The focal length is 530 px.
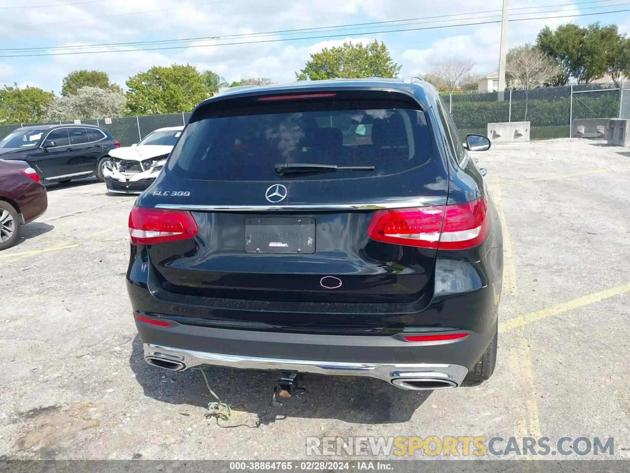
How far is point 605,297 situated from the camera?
180 inches

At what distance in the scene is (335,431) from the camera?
2943 millimetres

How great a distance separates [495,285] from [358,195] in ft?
3.01

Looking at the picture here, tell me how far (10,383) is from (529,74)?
5262 centimetres

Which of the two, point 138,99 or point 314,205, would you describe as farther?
point 138,99

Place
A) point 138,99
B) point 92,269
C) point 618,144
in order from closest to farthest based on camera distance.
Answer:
1. point 92,269
2. point 618,144
3. point 138,99

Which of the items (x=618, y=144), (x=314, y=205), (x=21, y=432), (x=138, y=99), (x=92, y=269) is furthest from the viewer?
(x=138, y=99)

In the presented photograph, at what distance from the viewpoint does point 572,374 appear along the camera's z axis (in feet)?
11.0

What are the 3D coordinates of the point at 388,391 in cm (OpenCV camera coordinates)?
(46, 97, 334)

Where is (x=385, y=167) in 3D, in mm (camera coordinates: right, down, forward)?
(335, -327, 2523)

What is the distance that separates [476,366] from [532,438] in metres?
0.47

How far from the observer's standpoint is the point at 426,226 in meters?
2.41

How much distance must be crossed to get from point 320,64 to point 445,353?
47085mm

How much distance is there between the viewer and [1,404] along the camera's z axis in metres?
3.30

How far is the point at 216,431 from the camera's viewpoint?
9.73ft

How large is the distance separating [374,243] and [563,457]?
1465mm

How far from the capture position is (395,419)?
9.93ft

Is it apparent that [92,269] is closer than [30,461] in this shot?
No

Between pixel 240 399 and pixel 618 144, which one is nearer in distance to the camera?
pixel 240 399

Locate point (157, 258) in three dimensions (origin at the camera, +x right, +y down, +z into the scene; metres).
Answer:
(-0.83, 0.12, 2.79)

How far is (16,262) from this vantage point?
6.59 meters

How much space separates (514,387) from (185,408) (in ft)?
6.62

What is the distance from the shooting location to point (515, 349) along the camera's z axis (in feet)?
12.2
